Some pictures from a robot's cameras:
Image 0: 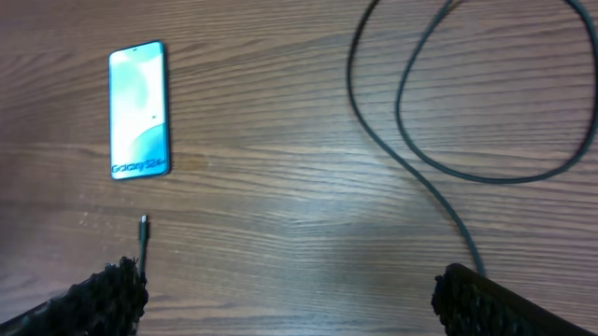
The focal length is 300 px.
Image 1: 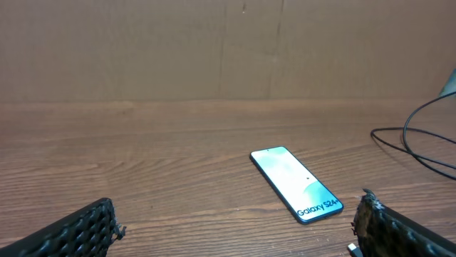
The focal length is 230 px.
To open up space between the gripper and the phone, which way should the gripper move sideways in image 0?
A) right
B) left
A

